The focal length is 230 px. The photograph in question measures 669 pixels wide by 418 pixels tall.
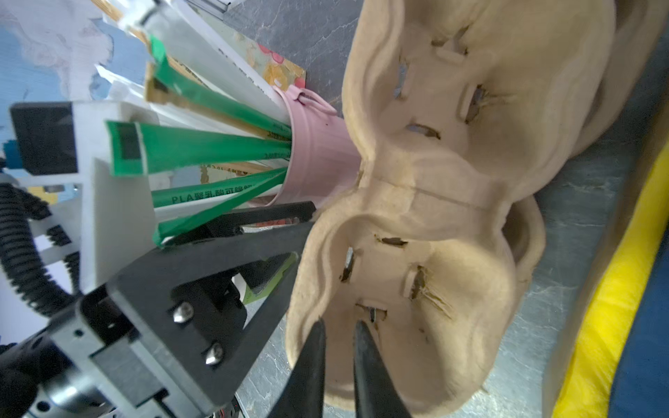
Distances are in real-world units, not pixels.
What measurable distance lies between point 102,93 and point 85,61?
0.074 feet

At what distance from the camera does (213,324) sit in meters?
0.103

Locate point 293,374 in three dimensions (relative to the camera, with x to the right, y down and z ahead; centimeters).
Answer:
(-1.3, 4.6, 6.6)

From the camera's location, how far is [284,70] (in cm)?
30.8

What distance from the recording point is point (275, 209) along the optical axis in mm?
163

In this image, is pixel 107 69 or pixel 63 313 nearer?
pixel 63 313

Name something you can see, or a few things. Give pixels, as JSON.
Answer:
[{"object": "carrier", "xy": [452, 182]}]

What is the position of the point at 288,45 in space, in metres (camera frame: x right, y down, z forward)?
(-0.078, -0.229, 0.368)

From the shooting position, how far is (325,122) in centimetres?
18.6

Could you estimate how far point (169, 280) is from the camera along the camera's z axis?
9.0cm

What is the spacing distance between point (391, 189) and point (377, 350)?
0.053m

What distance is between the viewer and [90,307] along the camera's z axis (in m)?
0.090

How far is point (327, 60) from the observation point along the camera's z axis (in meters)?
0.307

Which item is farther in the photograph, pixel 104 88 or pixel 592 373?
pixel 104 88

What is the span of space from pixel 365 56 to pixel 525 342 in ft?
0.662

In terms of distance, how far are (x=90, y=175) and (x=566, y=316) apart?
10.58 inches

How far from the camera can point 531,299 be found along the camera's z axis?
0.532 ft

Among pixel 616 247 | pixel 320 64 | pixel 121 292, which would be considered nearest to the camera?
pixel 121 292
